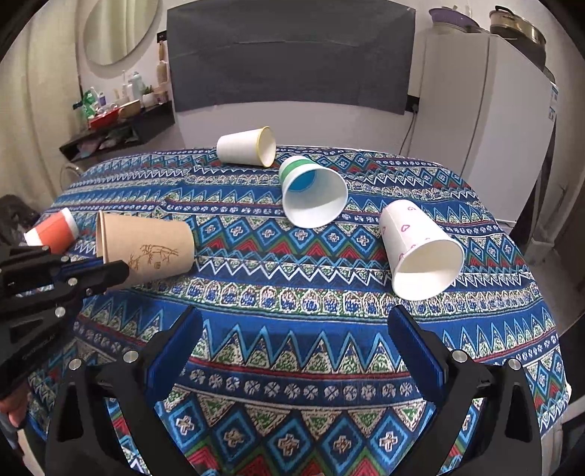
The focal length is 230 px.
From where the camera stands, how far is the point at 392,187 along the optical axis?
35.4 cm

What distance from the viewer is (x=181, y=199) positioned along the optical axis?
31.9 cm

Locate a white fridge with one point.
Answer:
(480, 118)

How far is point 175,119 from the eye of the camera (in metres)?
0.992

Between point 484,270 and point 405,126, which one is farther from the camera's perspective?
point 405,126

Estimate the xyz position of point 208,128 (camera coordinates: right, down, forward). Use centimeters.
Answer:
(-43.5, -56.9, 104.0)

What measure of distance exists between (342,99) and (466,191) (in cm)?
80.2

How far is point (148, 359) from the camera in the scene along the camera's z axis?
61 mm

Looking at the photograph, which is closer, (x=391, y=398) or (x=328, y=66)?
(x=391, y=398)

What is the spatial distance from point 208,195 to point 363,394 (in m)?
0.317

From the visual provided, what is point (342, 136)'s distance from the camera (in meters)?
1.056

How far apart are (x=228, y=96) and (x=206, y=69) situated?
0.187 m

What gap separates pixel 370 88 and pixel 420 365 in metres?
1.142

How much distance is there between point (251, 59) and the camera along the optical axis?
31.38 inches

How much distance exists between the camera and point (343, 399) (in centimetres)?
13.4

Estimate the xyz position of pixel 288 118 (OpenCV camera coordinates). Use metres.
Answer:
(-0.019, -0.576, 1.006)

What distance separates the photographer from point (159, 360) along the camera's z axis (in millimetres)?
63

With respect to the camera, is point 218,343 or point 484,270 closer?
point 218,343
